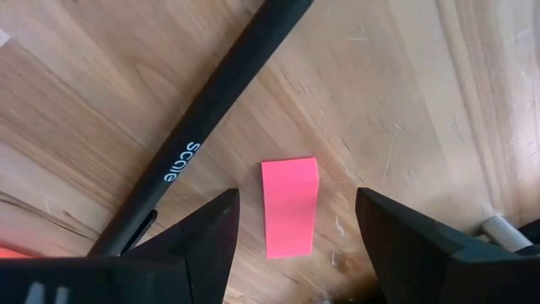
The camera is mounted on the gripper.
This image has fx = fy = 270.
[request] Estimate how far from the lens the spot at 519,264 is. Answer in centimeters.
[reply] I'd say 4.3 centimeters.
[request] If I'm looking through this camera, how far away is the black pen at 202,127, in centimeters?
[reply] Somewhere near 8.3 centimeters.
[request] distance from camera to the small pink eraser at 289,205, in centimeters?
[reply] 11.4 centimeters, roughly.
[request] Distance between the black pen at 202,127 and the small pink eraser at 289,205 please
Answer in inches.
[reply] They're about 2.0 inches apart.
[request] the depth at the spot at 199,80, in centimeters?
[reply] About 8.4 centimeters.
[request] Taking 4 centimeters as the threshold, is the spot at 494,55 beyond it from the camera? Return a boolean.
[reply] True
